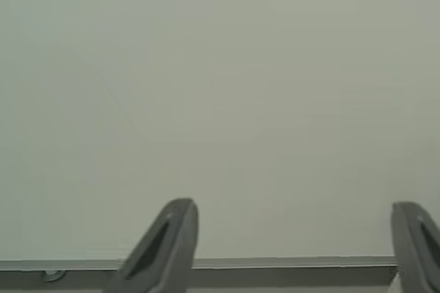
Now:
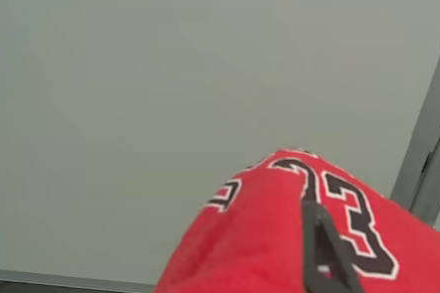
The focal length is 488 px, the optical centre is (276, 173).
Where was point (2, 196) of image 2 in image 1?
[111, 189]
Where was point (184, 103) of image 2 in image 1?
[267, 71]
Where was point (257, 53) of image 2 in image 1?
[332, 5]
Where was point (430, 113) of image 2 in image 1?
out of view
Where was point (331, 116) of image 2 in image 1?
[419, 59]
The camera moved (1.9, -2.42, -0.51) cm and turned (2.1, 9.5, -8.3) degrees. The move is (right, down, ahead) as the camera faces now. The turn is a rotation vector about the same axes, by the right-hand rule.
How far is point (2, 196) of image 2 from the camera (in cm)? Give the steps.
In image 1: (111, 189)
Lens distortion: small
With the camera's turn undone = (111, 189) rotated by (-2.1, -9.5, 8.3) degrees = (13, 177)
Parallax in y = 177 − 196 = -19 px
Pixels from centre = 177 − 173 = 4 px
Depth = (focal length × move down − pixels from centre × move ahead) / parallax = (488 × (-2.42) − 4 × (-0.51)) / (-19) = (-1180.96 − (-2.04)) / (-19) = -1178.92 / (-19) = 62.0 cm
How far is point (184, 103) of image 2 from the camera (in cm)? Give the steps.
In image 1: (267, 71)
Lens distortion: small
With the camera's turn undone = (267, 71) rotated by (-2.1, -9.5, 8.3) degrees = (199, 82)
Parallax in y = 82 − 103 = -21 px
Pixels from centre = 82 − 173 = -91 px
Depth = (focal length × move down − pixels from centre × move ahead) / parallax = (488 × (-2.42) − (-91) × (-0.51)) / (-21) = (-1180.96 − 46.41) / (-21) = -1227.37 / (-21) = 58.4 cm
